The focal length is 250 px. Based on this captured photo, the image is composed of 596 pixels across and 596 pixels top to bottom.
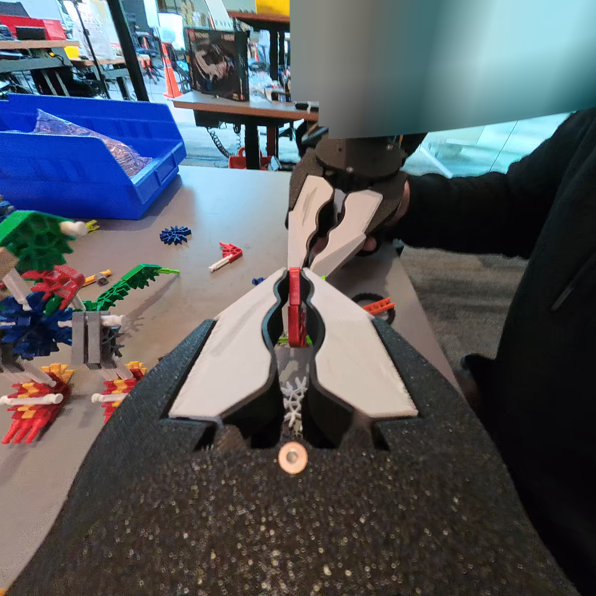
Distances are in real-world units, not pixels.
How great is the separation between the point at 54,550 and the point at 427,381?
8.6 cm

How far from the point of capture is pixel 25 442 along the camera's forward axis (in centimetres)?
15.1

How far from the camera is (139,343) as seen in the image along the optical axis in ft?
0.693

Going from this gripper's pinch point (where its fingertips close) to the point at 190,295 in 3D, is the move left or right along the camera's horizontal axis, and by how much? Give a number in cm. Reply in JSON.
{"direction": "left", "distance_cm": 10.9}

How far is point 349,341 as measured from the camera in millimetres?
85

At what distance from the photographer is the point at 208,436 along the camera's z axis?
0.060 meters

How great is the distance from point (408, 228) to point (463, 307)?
1215 millimetres

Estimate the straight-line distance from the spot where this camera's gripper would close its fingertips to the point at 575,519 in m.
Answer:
0.243

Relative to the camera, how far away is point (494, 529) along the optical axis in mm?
45

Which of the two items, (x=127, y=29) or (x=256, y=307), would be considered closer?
(x=256, y=307)

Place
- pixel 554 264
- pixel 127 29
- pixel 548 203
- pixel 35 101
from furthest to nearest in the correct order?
pixel 127 29
pixel 35 101
pixel 548 203
pixel 554 264

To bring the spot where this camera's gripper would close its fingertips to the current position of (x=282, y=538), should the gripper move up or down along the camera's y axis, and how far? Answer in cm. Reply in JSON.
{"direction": "down", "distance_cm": 5.5}

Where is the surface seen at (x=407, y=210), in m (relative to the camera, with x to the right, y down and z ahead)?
(0.135, -0.108, 0.308)

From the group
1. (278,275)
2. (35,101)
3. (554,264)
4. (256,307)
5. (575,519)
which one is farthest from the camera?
(35,101)

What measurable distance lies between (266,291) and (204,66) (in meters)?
1.838

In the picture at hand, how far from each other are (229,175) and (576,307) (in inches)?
20.26

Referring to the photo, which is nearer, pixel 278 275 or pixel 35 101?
pixel 278 275

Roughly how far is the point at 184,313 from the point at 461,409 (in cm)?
22.9

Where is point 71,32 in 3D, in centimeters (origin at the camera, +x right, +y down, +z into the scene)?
(-182.1, -213.3, 201.1)

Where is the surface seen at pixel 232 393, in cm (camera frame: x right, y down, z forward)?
(-1.8, 2.6, 6.8)

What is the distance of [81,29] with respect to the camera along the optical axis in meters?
1.966

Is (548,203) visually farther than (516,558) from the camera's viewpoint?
Yes

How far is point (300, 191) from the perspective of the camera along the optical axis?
0.653 feet

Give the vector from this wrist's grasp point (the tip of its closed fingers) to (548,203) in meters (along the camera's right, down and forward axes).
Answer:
(0.284, -0.091, 0.132)

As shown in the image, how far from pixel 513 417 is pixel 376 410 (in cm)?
23.4

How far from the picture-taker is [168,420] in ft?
0.205

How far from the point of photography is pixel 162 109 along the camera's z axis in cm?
41.5
